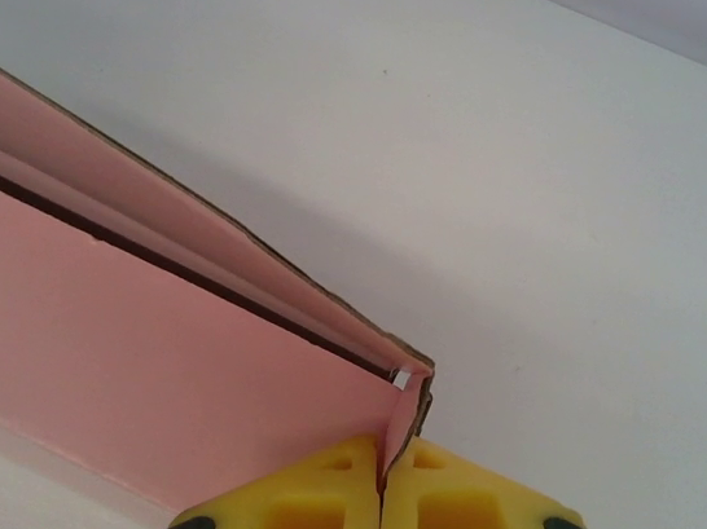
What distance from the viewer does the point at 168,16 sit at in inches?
12.41

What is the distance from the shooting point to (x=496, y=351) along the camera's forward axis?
0.223 m

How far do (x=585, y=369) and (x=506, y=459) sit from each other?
6.0 cm

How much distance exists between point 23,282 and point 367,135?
21.2 cm

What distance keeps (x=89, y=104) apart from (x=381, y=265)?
173 mm

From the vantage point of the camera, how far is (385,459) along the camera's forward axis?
0.264 ft

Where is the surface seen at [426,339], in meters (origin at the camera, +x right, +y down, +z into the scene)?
(0.032, 0.033, 0.220)

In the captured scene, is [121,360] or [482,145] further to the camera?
[482,145]

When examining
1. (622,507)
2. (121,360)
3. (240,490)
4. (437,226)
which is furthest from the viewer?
(437,226)

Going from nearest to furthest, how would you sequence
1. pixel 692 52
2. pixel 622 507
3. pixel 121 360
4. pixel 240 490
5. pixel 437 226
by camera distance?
pixel 240 490, pixel 121 360, pixel 622 507, pixel 437 226, pixel 692 52

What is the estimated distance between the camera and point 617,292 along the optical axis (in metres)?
0.251

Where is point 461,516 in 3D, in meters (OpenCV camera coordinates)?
(0.016, 0.036, 0.072)

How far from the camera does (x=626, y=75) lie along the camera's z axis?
362 millimetres

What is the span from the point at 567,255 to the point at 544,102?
124 millimetres

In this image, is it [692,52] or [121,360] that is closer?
[121,360]

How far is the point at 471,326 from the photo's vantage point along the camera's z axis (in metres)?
0.228

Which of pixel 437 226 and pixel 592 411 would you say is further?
pixel 437 226

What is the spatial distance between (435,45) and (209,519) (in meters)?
0.342

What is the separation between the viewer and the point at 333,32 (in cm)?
33.3

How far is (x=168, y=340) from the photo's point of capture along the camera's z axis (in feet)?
0.335

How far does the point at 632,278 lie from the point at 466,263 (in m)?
0.091

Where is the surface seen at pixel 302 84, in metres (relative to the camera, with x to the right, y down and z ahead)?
(-0.030, -0.106, 0.300)

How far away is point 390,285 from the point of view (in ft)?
0.765
